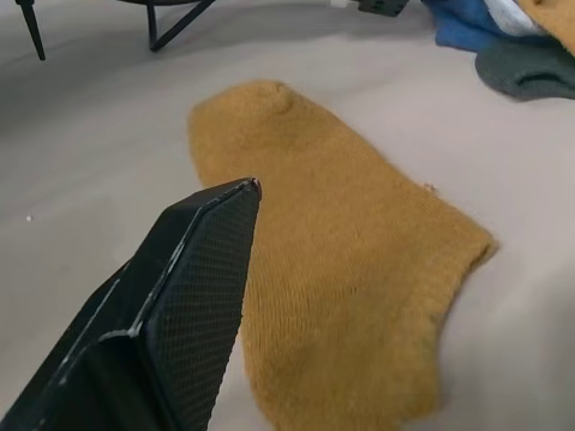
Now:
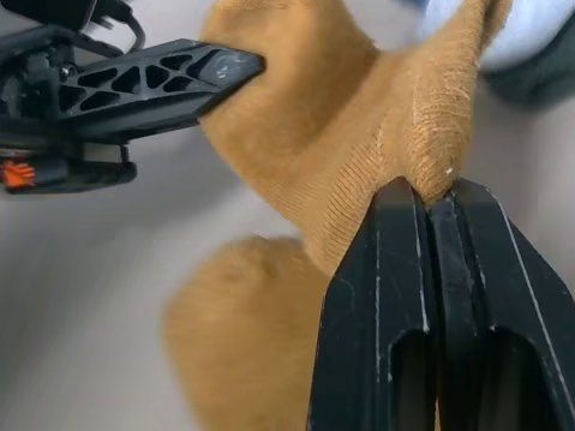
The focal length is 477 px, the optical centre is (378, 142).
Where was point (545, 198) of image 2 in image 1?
[469, 131]
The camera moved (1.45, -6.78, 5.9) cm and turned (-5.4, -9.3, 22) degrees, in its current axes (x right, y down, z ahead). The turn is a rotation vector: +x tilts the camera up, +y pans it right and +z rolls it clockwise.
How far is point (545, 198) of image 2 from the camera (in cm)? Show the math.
In image 1: (469, 131)
Lens distortion: small
Without the rotation = (469, 131) rotated by (5.4, 9.3, -22) degrees = (532, 35)
Parallax in y = 35 - 198 = -163 px
Pixels from centre = 35 - 142 = -107 px
Depth = (focal length * move down - pixels from centre * move ahead) / parallax = (477 * (-6.78) - (-107) * 5.9) / (-163) = (-3234.06 - (-631.3)) / (-163) = -2602.76 / (-163) = 16.0 cm
